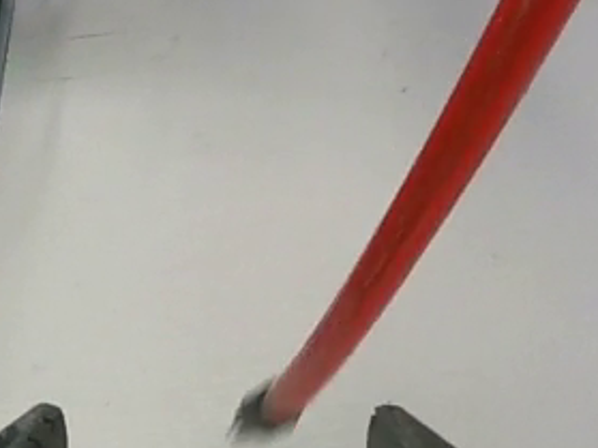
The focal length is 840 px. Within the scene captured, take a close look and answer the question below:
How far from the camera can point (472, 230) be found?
49.2 cm

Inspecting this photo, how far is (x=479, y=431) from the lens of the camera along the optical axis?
41.9 cm

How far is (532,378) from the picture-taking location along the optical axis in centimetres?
43.5

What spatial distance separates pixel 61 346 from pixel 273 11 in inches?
11.36

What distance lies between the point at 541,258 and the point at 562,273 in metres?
0.014

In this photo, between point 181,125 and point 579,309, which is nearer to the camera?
point 579,309

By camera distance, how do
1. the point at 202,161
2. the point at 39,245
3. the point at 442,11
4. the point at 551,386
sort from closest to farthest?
the point at 551,386, the point at 39,245, the point at 202,161, the point at 442,11

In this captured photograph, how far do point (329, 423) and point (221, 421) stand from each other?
5.6 cm

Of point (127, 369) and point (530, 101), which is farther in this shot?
point (530, 101)

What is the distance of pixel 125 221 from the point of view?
507mm

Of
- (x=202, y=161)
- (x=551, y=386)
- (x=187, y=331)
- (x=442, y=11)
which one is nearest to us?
(x=551, y=386)

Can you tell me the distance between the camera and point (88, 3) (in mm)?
627

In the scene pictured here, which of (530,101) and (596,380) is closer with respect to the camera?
(596,380)

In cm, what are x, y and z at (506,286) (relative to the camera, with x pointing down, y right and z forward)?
(3.5, 11.4, 46.8)

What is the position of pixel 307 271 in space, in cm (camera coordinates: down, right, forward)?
(2.8, 0.4, 48.0)

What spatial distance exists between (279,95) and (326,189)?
3.34 inches

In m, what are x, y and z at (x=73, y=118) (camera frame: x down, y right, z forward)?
(-0.070, -0.151, 0.560)

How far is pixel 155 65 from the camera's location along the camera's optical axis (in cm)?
58.5

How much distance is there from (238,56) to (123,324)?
0.708 feet

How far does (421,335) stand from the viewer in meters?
0.452

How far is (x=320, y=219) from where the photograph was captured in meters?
0.501

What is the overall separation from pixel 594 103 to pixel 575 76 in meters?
0.025

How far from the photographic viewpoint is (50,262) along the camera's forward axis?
0.492 m
